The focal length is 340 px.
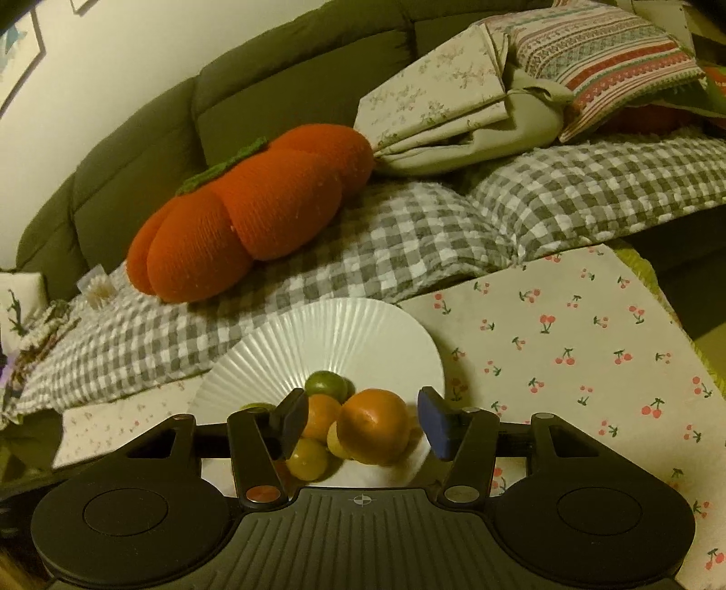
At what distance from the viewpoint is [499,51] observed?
1.158ft

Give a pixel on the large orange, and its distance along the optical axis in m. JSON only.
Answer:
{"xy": [375, 427], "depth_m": 0.169}

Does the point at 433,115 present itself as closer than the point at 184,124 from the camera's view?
Yes

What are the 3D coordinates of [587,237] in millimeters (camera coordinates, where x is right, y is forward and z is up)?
(215, 270, 75)

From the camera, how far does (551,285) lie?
24.9 cm

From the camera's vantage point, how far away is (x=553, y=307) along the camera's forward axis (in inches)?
9.43

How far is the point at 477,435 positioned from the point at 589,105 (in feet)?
1.455

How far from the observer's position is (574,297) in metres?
0.234

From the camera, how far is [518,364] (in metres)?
0.224

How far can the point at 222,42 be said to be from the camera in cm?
69.7

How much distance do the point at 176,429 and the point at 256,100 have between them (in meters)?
0.826

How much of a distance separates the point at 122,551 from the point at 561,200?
378mm

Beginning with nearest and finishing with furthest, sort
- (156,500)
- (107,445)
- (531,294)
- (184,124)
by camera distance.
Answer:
(156,500) < (531,294) < (107,445) < (184,124)

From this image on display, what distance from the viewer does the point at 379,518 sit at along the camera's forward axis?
0.169 ft

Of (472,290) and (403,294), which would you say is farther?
(403,294)

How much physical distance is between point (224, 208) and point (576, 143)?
44.7 cm

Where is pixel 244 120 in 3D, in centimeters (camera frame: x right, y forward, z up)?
(-29.0, 68.7, 47.1)

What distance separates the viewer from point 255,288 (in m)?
0.357
